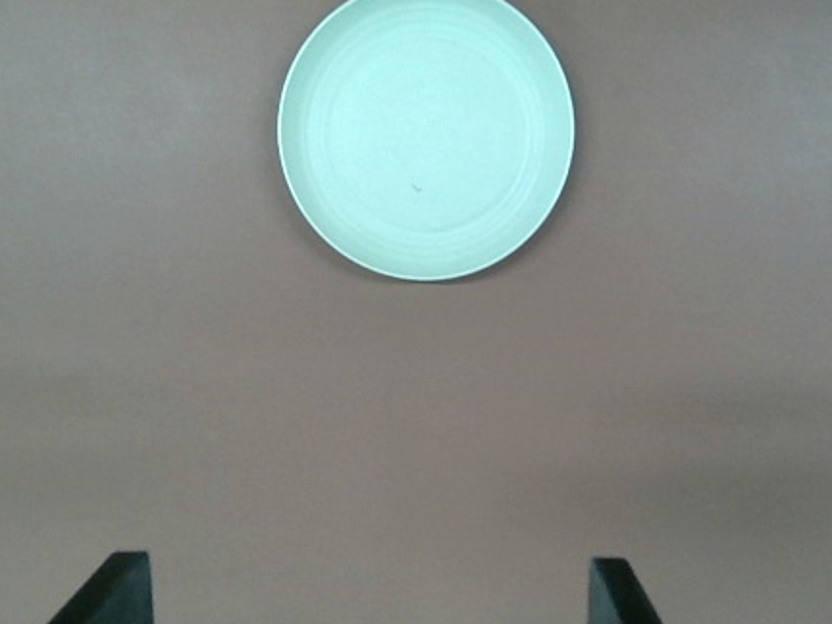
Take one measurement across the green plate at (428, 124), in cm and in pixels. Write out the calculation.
Actual size: about 22.6 cm
Edge pixels: (278, 130), (572, 130)
Apparent size = 572 - 278 = 294 px
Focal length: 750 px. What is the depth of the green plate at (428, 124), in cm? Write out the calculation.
Depth = focal length * actual size / apparent size = 750 * 22.6 / 294 = 57.7 cm
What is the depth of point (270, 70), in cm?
58.7
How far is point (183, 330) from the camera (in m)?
0.61
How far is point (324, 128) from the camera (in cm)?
58.0
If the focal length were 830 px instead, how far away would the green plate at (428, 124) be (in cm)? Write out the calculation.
Depth = focal length * actual size / apparent size = 830 * 22.6 / 294 = 63.8 cm
